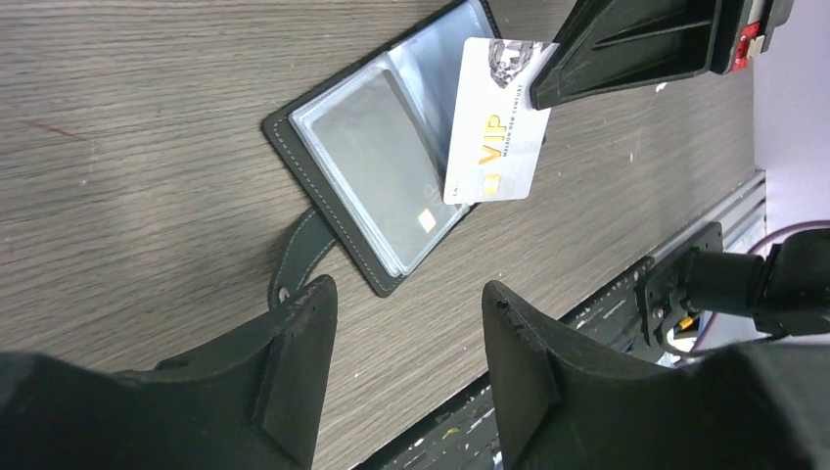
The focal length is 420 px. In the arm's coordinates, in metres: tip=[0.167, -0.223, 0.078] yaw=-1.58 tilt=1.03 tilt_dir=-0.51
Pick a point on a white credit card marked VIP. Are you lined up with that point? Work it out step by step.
White credit card marked VIP: pixel (499, 126)
Going straight down, the gripper lands at: (322, 273)
Offset right in the image ≈ 0.079 m
Offset up in the image ≈ 0.074 m
Image right, in the arm's axes = (cos(yaw), sin(yaw)) = (cos(-1.58), sin(-1.58)) = (-0.009, -1.000)
Image up, in the arm's axes = (-sin(yaw), cos(yaw)) = (1.000, -0.009)
Move = offset right · image right + offset up · image up = 0.079 · (-0.009, -1.000) + 0.074 · (1.000, -0.009) = (0.073, -0.080) m
Goal = tip + move = (0.167, -0.223) + (0.073, -0.080) = (0.240, -0.303) m
Length of the move = √(0.073² + (-0.080)²) = 0.108 m
Lined up (within 0.02 m)? 0.108 ≥ 0.02, so no
